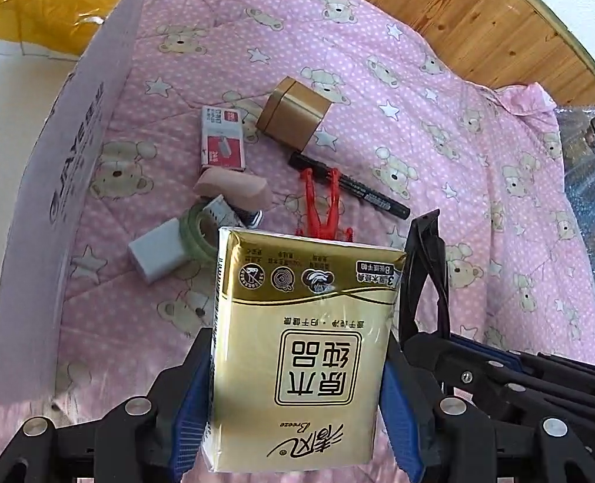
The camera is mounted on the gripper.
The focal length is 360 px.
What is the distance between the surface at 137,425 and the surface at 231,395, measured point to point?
2.9 centimeters.
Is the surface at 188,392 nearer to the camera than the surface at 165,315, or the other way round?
The surface at 188,392.
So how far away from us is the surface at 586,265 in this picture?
51.6 centimeters.
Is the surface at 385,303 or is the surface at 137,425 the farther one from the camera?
The surface at 385,303.
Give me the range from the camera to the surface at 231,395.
9.0 centimeters.
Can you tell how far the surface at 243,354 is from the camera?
9.0 centimeters.
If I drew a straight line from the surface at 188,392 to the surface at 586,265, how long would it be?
71.4 centimeters.
